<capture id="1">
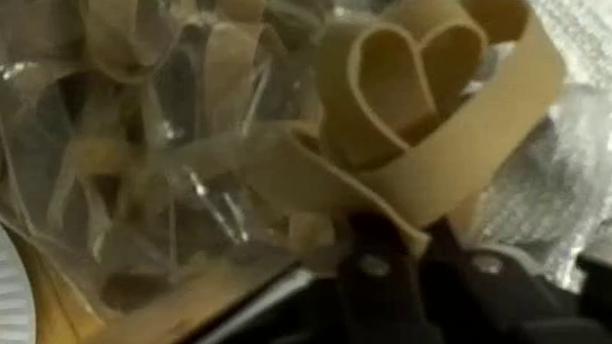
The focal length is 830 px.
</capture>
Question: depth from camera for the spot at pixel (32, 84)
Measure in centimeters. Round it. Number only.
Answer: 20

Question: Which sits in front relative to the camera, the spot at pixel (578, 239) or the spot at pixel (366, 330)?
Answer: spot at pixel (366, 330)

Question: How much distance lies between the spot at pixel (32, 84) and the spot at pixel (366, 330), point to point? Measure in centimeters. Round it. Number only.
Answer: 12

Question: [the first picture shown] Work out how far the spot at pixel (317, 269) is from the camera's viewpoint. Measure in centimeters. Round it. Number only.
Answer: 13

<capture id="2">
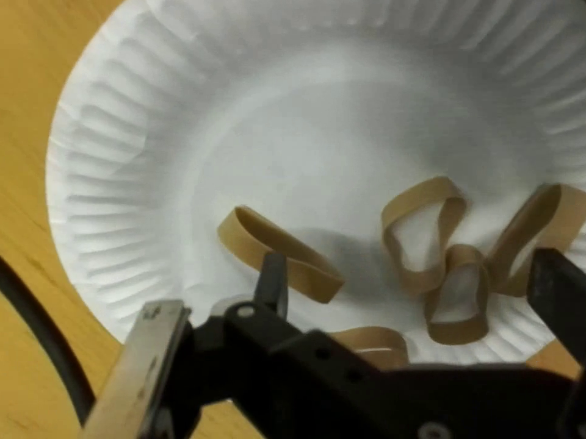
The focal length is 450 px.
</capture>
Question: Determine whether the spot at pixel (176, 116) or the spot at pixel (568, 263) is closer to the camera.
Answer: spot at pixel (568, 263)

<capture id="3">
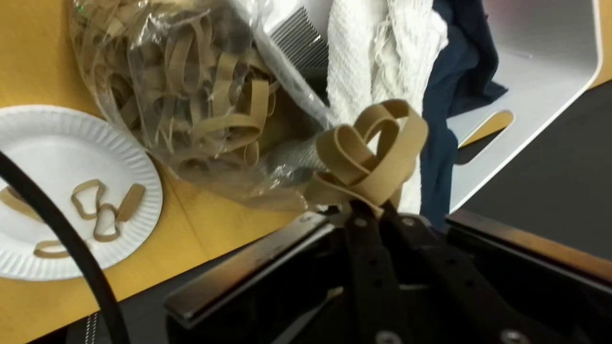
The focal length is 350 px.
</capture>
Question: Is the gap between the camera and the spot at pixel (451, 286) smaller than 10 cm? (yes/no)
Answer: yes

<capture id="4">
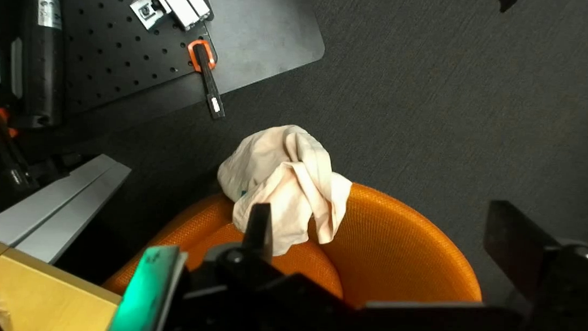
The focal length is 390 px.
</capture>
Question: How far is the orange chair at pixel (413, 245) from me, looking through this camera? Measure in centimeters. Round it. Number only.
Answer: 66

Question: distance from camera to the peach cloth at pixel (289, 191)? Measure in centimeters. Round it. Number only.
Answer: 55

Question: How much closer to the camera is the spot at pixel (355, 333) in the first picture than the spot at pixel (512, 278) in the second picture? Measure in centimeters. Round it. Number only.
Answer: 7

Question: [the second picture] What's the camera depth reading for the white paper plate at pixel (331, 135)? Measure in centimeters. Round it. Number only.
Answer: 17

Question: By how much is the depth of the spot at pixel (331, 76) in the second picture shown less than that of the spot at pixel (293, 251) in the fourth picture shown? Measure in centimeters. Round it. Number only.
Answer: 81

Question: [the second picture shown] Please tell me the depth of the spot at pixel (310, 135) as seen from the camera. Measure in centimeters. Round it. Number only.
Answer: 17

